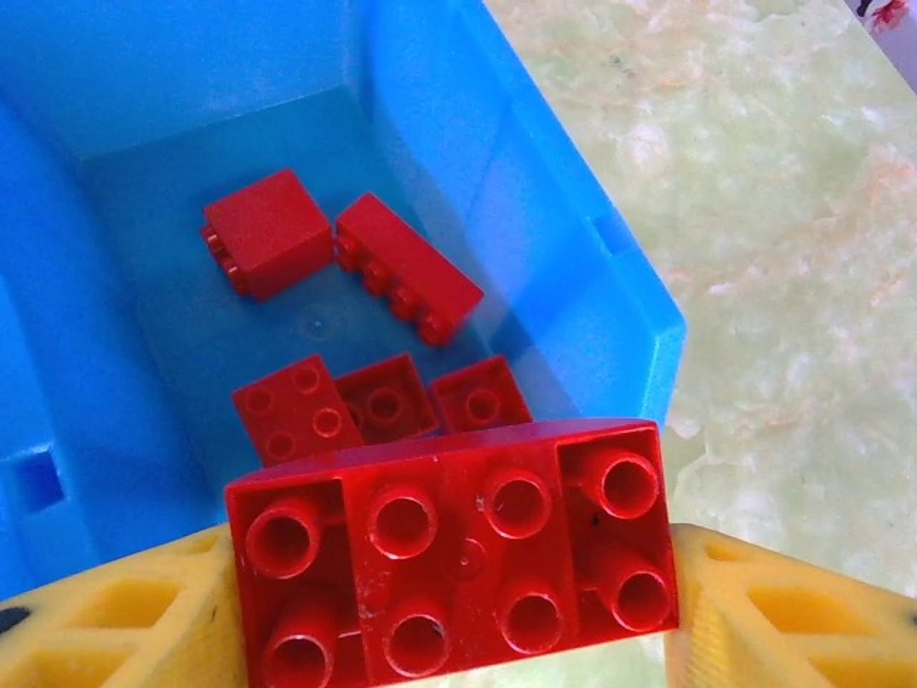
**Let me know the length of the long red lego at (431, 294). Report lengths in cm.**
6.4

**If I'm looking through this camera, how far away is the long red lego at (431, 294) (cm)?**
22.0

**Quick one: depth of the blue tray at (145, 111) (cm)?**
23.8

